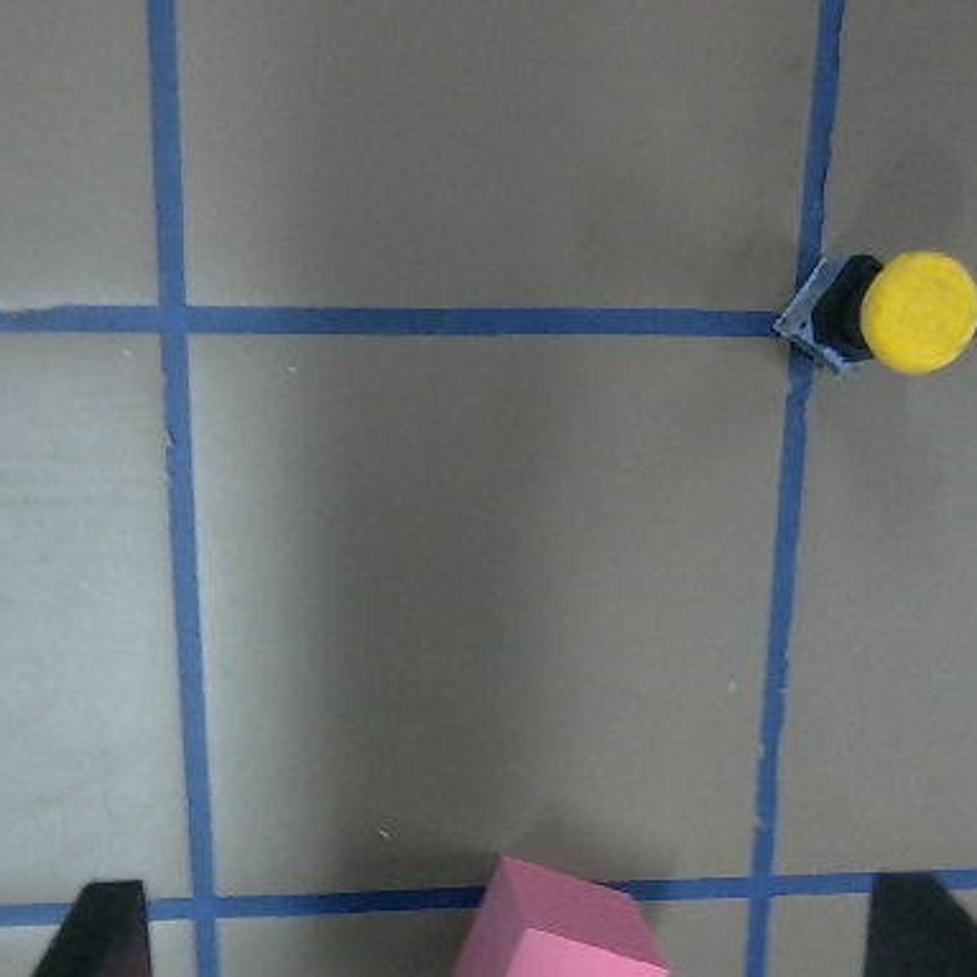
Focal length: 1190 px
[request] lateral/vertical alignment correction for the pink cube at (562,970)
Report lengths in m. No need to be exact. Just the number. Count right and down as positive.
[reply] (+0.04, +0.15)
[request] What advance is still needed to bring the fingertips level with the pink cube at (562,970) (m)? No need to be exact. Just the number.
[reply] 0.26
